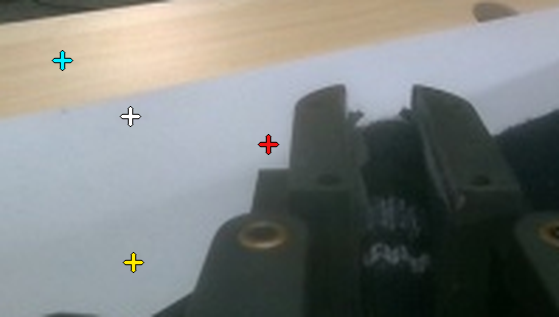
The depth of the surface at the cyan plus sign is 36.7 centimeters.
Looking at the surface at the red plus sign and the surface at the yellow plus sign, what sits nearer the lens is the surface at the yellow plus sign.
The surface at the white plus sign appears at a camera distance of 32.2 centimeters.
